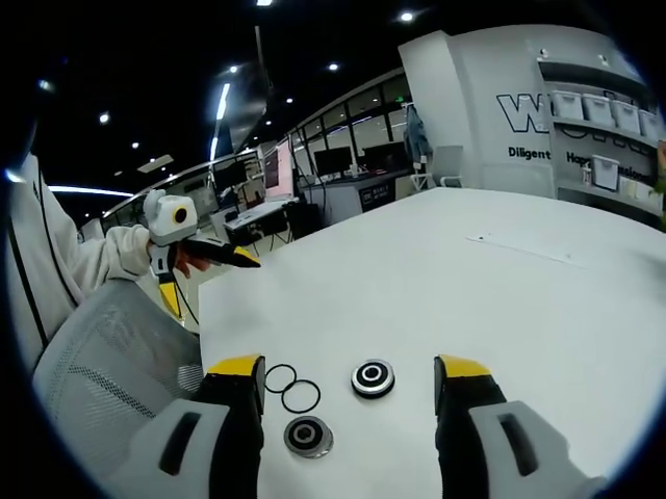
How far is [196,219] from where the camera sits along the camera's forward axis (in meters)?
0.282

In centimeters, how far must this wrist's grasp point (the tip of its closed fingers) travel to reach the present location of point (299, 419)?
10.1

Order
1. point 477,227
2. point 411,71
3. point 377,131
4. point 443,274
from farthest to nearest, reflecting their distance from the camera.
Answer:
point 377,131
point 411,71
point 477,227
point 443,274

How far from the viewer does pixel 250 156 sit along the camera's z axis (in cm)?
471.1

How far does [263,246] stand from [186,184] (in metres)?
3.423

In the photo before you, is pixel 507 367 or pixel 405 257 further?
pixel 405 257

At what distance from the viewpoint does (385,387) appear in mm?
175

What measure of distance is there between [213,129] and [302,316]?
15.718 feet

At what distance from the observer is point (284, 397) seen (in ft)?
0.646

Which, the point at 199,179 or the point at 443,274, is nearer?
the point at 443,274

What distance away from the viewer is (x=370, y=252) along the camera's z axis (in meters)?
0.498

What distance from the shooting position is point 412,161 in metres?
2.357

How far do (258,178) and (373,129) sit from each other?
2501 millimetres

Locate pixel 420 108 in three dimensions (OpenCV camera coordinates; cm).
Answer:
(90.8, -174.5, 208.1)

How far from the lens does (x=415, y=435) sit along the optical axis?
0.438ft

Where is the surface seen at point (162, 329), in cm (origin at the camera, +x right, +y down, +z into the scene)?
(-28.8, 11.7, 24.6)

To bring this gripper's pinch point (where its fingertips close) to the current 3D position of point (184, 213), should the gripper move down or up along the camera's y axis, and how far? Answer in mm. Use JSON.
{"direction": "up", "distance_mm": 122}

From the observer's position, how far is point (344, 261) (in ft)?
1.580

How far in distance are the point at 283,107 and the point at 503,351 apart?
16.103 ft

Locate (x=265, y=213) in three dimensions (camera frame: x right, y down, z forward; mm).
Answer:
(-268, -142, 707)

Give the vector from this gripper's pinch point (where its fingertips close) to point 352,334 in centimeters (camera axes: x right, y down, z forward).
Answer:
(0.6, 4.1, 14.9)

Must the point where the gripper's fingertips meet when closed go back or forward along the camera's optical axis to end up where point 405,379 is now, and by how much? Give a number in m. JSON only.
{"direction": "forward", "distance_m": 0.067}

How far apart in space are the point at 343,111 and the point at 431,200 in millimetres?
4101

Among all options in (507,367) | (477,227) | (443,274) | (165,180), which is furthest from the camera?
(165,180)

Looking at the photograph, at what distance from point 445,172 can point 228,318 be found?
2415mm

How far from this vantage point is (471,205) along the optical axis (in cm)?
67.7

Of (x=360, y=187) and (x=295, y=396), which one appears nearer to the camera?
(x=295, y=396)
